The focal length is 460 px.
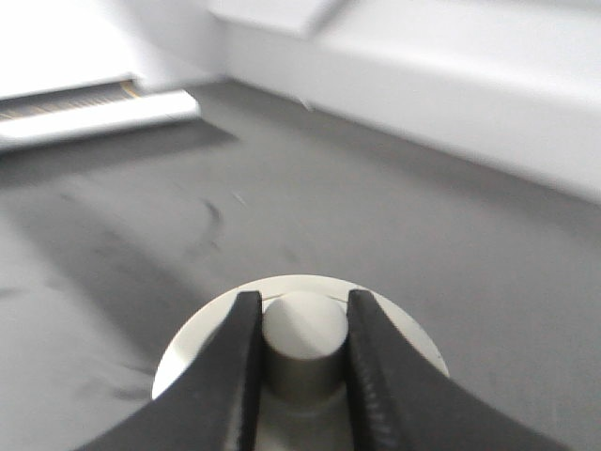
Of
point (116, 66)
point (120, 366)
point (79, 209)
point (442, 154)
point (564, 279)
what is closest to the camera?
point (120, 366)

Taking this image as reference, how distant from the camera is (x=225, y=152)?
2.289 feet

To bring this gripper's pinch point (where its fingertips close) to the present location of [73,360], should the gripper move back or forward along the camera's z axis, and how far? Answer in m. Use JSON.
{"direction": "forward", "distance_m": 0.211}

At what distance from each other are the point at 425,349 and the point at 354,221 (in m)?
0.407

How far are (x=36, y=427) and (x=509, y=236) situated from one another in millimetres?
490

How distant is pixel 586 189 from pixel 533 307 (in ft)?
1.057

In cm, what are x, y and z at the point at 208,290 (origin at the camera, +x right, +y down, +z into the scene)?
(-8.3, 7.2, 41.2)

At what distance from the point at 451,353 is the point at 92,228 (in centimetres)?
36.6

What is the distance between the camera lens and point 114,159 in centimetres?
64.1

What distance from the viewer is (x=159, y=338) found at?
0.357 meters

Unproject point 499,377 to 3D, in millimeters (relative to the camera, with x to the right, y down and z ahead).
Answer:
(149, 126, 352)

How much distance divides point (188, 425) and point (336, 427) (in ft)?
0.193

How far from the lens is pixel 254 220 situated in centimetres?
52.6

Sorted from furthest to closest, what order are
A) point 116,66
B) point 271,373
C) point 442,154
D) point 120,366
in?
point 116,66, point 442,154, point 120,366, point 271,373

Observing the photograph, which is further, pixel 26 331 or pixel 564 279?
pixel 564 279

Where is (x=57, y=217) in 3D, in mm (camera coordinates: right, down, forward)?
(-260, 8, 498)

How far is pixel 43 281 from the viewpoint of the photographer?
0.404 metres

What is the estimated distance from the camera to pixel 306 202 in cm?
57.7

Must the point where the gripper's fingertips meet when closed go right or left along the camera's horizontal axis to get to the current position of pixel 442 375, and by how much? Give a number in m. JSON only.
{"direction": "right", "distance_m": 0.024}

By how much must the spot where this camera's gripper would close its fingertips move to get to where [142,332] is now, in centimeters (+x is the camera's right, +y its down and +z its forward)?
(-12.3, 6.4, 24.1)

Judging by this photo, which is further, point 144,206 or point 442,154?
point 442,154

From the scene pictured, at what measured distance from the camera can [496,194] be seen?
0.641 m

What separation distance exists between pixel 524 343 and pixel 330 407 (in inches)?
12.97

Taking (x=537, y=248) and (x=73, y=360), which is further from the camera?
(x=537, y=248)

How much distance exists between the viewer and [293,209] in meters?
0.556

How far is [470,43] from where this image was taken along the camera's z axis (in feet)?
2.302

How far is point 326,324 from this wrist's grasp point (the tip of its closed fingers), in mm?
7
